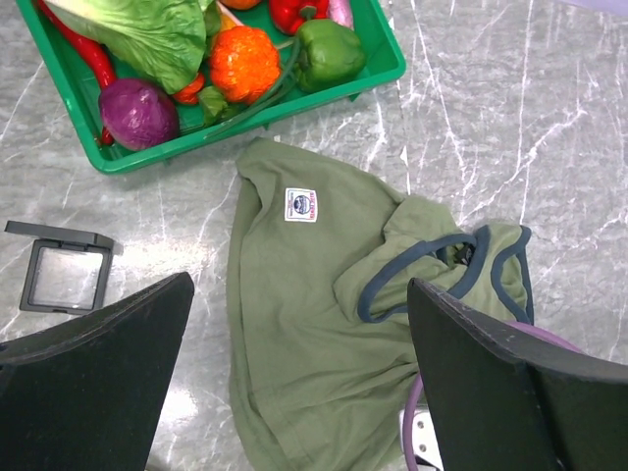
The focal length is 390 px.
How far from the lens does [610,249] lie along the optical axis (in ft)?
2.05

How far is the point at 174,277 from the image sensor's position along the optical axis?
0.14 metres

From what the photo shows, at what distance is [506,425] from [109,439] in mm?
89

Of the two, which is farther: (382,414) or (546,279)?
(546,279)

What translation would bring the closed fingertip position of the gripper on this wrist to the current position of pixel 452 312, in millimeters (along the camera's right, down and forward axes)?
(44, 3, -46)

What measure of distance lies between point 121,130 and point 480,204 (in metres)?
0.47

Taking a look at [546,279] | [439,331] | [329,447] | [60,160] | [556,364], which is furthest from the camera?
[546,279]

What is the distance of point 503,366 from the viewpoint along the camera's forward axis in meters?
0.07

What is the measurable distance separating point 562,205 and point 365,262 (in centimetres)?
38.0

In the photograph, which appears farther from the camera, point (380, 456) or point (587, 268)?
point (587, 268)

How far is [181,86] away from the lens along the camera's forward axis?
0.40 m

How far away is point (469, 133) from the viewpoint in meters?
0.56

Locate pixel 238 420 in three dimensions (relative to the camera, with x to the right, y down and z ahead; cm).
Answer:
(-8.0, 19.9, 41.6)

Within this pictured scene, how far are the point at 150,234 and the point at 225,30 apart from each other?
233 millimetres

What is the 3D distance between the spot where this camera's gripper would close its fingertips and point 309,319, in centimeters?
30.9

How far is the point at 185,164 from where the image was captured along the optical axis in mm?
437

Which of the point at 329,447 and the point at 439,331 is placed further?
the point at 329,447

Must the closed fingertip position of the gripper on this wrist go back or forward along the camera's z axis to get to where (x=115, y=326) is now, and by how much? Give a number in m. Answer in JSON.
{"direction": "back", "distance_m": 0.056}

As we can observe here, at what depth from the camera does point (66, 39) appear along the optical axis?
39.9cm

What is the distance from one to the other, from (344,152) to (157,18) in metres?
0.26

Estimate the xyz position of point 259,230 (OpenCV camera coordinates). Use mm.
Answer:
(-61, -9, 444)

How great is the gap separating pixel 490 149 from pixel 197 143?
0.43m

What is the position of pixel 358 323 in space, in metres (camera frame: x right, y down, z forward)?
(0.055, 0.102, 0.462)

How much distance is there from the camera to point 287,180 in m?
0.46

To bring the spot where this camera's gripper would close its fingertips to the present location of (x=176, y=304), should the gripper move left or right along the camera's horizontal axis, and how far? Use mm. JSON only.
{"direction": "left", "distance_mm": 42}

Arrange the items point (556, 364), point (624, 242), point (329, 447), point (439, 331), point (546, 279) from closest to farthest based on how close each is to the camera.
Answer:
point (556, 364), point (439, 331), point (329, 447), point (546, 279), point (624, 242)

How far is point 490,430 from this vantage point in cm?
7.9
